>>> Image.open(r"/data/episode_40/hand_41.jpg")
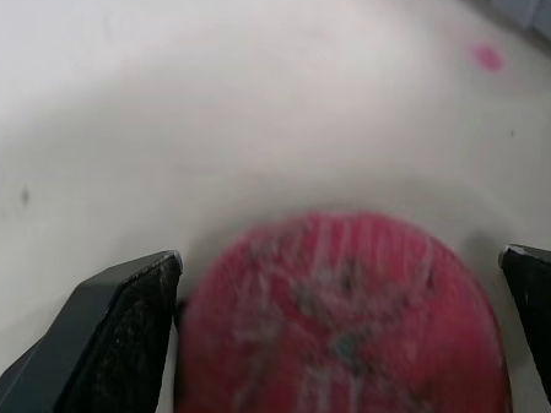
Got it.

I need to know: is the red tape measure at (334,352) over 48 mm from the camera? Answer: yes
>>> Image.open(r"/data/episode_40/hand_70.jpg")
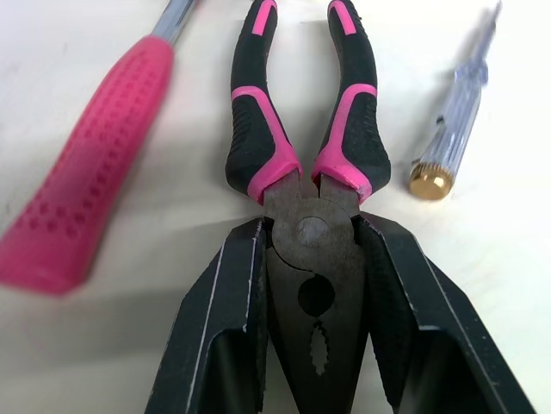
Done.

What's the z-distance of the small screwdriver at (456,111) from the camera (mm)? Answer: About 120 mm from the camera.
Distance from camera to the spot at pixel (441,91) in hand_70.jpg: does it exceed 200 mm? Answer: no
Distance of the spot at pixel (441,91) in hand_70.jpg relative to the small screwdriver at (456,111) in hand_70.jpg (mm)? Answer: Estimated: 19 mm.
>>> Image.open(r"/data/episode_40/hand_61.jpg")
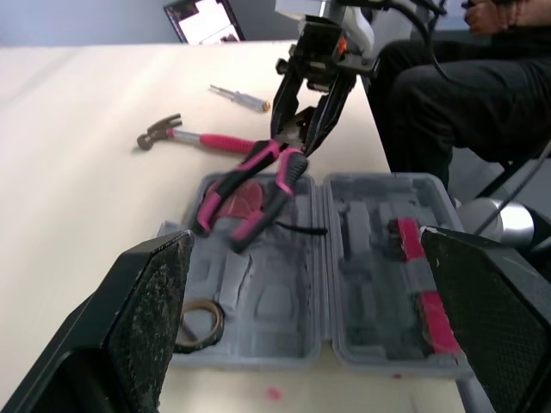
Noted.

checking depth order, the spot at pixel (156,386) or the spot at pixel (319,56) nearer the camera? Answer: The spot at pixel (156,386) sits closer.
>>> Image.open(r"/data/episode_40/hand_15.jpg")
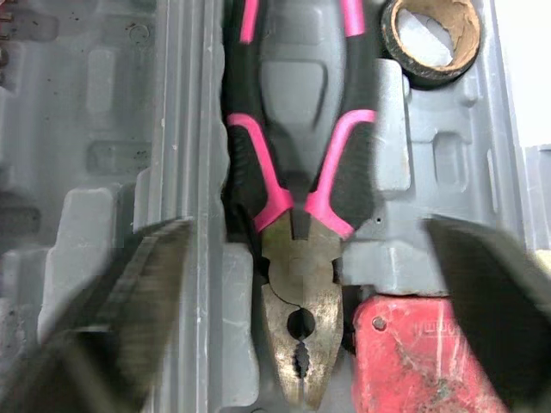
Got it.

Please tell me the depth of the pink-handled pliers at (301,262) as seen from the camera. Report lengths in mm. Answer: It's roughly 113 mm from the lens.
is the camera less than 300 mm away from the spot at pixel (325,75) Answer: yes
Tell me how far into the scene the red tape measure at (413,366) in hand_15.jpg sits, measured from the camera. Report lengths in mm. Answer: Estimated at 113 mm.
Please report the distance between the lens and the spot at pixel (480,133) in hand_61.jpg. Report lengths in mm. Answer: Estimated at 852 mm.
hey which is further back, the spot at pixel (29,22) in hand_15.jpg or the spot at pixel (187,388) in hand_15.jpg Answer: I'd go with the spot at pixel (29,22) in hand_15.jpg.
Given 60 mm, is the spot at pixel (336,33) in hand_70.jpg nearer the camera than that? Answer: no
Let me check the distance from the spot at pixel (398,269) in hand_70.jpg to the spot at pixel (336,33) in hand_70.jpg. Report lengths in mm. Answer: They're about 98 mm apart.
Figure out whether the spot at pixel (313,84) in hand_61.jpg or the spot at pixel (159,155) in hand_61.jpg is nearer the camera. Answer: The spot at pixel (313,84) in hand_61.jpg is nearer the lens.
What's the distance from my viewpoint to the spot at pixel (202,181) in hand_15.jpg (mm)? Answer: 110 mm or so.
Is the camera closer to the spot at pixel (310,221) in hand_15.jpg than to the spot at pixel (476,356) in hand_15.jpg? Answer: no
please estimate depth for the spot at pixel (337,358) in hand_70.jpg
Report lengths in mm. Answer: It's about 73 mm away.
